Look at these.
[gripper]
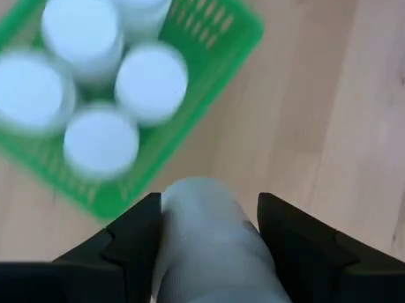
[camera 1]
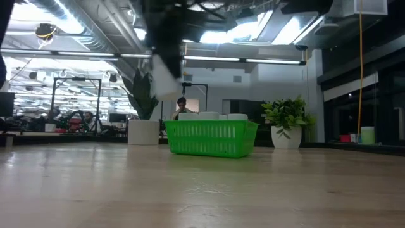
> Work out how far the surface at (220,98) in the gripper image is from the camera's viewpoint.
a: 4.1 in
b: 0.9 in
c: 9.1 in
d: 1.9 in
c
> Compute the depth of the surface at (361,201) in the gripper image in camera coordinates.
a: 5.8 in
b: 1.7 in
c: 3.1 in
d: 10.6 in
d
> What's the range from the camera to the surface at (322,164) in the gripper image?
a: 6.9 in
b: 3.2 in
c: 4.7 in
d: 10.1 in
d
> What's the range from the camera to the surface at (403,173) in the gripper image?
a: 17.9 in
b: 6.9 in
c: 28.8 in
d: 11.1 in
d
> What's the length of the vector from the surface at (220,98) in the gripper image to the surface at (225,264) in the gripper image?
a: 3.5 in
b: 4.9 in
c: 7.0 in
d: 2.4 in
c
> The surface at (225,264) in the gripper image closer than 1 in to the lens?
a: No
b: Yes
a
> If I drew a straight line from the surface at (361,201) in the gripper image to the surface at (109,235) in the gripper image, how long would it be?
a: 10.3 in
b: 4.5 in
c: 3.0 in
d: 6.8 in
a
